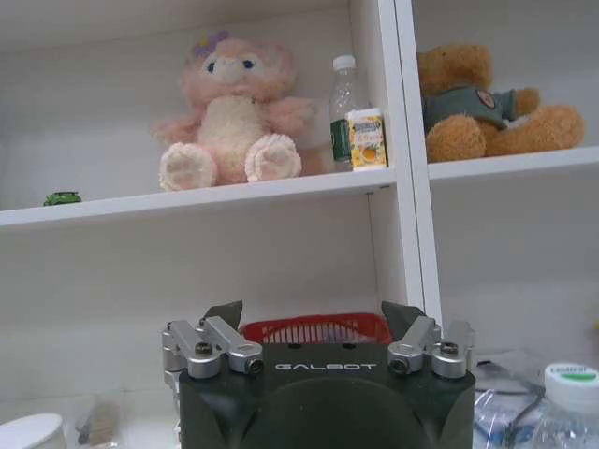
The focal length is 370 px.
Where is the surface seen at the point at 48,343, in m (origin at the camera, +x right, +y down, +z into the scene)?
(-0.482, 0.227, 0.711)

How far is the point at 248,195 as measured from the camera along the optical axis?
1.441 ft

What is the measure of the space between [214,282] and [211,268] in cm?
2.6

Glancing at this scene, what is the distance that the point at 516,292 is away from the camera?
662 mm

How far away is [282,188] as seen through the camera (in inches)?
17.20

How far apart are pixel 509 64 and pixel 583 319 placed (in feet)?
1.573

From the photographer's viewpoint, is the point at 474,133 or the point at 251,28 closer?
the point at 474,133

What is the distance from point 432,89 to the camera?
0.578m

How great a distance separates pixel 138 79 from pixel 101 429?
0.598 meters

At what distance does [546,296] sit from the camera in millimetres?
659

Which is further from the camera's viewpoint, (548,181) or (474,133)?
(548,181)

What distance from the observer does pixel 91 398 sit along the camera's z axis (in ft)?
2.253

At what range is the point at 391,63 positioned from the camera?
1.401 ft

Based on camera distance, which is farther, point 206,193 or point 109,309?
point 109,309

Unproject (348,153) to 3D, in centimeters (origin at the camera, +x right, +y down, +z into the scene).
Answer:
(7.6, -10.5, 51.7)

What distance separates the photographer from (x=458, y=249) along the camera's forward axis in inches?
26.14

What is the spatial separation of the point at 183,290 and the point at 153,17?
0.488 m

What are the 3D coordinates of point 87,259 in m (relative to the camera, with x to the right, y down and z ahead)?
(-0.399, 0.061, 0.701)

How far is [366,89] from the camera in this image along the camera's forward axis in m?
0.542

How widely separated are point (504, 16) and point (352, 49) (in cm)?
27.3

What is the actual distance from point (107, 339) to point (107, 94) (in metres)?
0.469
